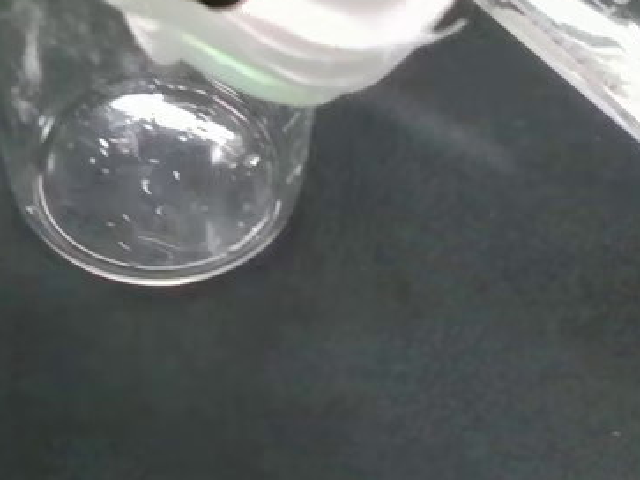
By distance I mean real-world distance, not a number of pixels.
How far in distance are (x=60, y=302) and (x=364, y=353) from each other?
0.211 feet

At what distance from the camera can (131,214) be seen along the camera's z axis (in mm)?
240

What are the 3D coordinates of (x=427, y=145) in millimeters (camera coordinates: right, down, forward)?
(26, -23, 264)

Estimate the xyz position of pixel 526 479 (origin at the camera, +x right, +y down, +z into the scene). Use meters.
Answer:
(0.043, 0.050, 0.219)

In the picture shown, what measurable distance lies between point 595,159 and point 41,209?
13.3 centimetres

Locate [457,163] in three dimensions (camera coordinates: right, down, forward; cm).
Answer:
(3.4, -1.9, 26.3)

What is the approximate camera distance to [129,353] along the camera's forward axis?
0.736 ft

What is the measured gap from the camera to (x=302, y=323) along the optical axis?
23.3 cm

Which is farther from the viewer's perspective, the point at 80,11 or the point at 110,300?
the point at 110,300

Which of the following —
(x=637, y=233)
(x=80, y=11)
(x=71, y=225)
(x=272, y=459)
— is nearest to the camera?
(x=80, y=11)

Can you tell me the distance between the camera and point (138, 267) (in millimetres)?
234

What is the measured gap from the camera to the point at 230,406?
22.0cm

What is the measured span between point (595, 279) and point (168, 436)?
0.343 feet

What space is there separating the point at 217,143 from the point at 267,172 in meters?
0.013

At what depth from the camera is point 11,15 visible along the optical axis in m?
0.175

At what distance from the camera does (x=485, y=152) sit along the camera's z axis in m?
0.266

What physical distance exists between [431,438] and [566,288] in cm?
5.2

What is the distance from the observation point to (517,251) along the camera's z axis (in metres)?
0.251

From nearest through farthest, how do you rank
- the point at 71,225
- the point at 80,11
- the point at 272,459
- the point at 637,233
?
the point at 80,11 → the point at 272,459 → the point at 71,225 → the point at 637,233

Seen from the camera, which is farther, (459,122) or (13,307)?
(459,122)

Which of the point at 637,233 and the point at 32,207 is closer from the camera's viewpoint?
the point at 32,207

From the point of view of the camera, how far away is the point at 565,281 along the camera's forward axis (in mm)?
248

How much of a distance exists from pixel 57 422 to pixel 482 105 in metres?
0.131
